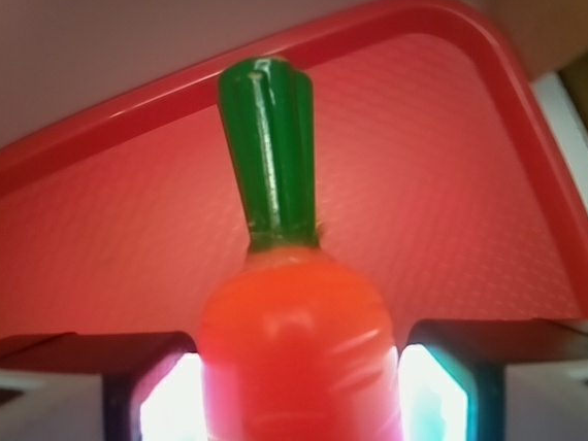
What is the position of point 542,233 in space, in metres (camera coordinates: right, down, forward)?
(0.149, 0.007, 0.198)

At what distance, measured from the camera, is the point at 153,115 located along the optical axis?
18.1 cm

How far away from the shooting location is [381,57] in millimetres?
197

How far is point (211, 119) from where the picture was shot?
0.188 metres

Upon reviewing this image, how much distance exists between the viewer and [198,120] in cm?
18.7

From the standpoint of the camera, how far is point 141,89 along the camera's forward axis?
0.577 ft

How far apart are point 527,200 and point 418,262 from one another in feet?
0.261

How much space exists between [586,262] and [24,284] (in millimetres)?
322

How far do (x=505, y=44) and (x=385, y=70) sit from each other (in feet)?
0.238

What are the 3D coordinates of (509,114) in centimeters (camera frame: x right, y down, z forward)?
(12.8, -6.3, 19.8)

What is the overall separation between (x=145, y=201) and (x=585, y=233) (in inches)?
9.86

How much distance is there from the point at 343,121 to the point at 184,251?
11.4cm

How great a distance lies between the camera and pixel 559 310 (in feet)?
0.638

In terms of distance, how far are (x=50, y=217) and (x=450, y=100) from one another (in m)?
0.237

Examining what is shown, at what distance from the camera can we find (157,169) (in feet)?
0.603

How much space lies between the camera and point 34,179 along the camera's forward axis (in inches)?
6.99

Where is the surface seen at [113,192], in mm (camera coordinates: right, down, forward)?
(-98, -16, 181)

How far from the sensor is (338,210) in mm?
189
